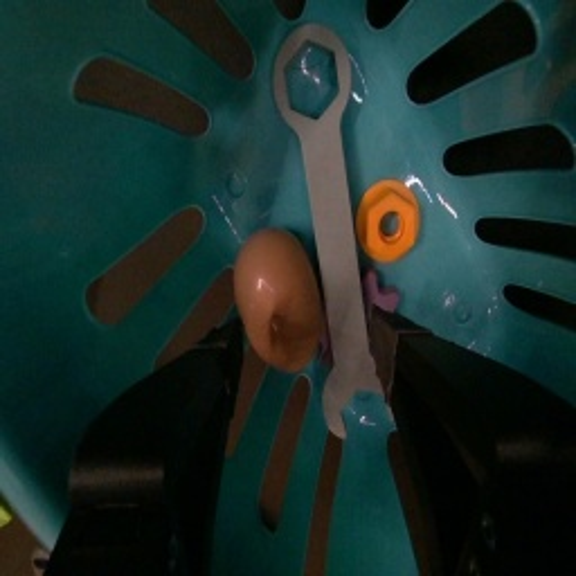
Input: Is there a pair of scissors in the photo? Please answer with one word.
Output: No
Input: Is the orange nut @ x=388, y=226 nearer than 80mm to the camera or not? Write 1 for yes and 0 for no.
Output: 0
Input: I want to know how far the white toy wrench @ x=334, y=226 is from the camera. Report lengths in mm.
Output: 176
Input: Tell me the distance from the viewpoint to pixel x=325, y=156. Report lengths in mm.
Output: 169
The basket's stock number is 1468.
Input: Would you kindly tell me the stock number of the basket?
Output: The basket's stock number is 1468.
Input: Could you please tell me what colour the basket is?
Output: Teal
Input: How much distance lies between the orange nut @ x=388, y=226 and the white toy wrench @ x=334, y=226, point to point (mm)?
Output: 29
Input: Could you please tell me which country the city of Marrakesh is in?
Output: Morocco
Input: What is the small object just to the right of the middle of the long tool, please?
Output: It is a toy hex nut with a hole in the middle.
